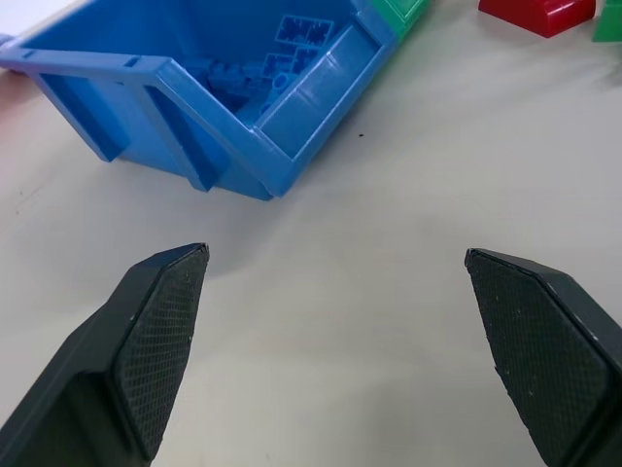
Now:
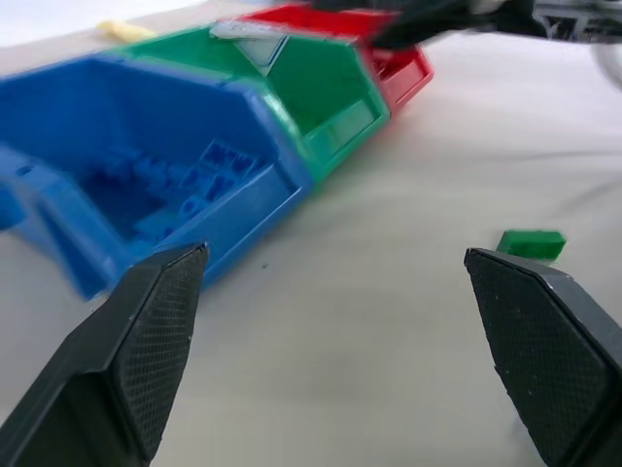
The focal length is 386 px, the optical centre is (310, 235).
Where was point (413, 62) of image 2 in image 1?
out of view
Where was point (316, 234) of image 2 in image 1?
[410, 94]
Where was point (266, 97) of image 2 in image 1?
out of view
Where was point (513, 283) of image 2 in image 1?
on the gripper
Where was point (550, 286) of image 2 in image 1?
on the gripper
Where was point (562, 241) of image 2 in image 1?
out of view
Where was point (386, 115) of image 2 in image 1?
out of view
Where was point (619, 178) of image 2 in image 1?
out of view
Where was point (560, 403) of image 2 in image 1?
on the gripper
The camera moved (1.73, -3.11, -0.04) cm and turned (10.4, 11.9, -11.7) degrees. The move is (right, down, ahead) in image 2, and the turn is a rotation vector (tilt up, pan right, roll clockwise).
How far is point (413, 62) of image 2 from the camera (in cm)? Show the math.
Match in image 1: out of view, so can't triangulate
Estimated depth ≈ 37.9 cm
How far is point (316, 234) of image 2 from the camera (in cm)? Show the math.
Match in image 1: (410, 94)
Lens distortion: small
Corrected for the turn = (410, 94) rotated by (-10.4, -11.9, 11.7) degrees = (343, 186)
Parallax in y = 186 - 234 = -48 px
Pixels from centre = 186 - 235 = -49 px
Depth = (focal length * move down - pixels from centre * move ahead) / parallax = (386 * (-3.11) - (-49) * (-0.04)) / (-48) = (-1200.46 - 1.96) / (-48) = -1202.42 / (-48) = 25.1 cm
